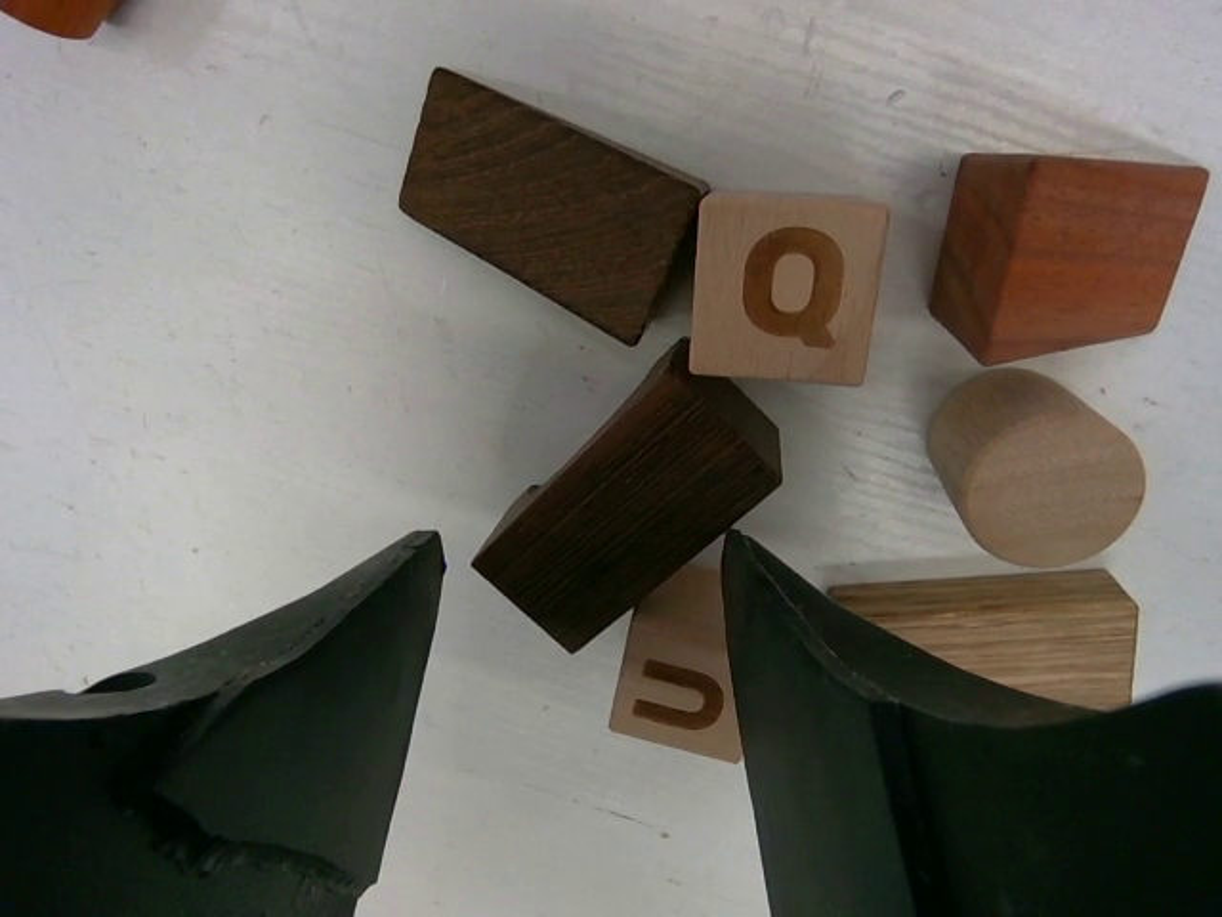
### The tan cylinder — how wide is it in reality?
Looks like 2.9 centimetres.

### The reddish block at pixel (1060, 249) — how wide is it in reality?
Looks like 4.2 centimetres.

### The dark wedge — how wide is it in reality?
Looks like 3.0 centimetres.

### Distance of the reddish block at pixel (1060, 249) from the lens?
Depth: 11.0 centimetres.

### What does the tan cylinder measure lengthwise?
4.0 centimetres or so.

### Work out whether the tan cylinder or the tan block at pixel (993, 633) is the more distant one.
Looks like the tan block.

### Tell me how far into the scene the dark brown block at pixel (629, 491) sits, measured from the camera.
About 14.1 centimetres from the camera.

